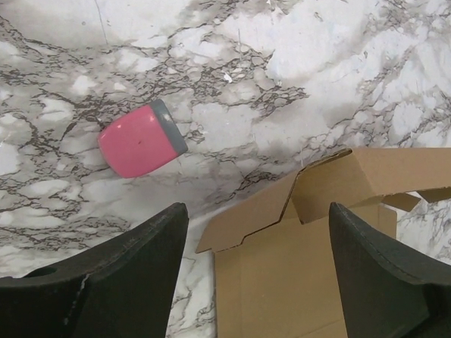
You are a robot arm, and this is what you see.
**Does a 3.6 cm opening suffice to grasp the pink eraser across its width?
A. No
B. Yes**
A

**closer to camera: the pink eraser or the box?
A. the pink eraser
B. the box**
A

